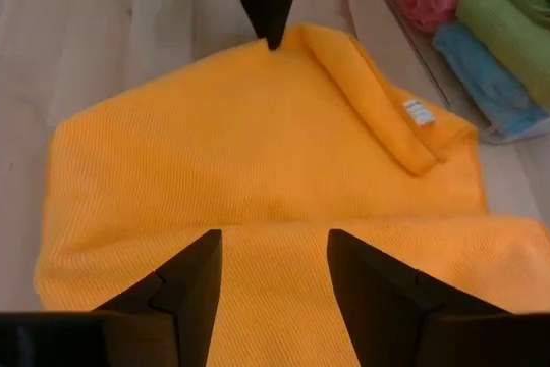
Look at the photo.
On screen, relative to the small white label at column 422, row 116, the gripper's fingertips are lower.
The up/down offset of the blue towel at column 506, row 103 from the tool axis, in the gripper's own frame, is 1.1 inches up.
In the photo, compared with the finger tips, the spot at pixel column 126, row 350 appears lower.
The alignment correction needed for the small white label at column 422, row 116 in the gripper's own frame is 4.3 inches to the right and 0.8 inches up.
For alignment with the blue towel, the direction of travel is right.
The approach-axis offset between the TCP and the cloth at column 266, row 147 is 4.8 inches.
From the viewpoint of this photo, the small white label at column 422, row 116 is 9.1 inches away.
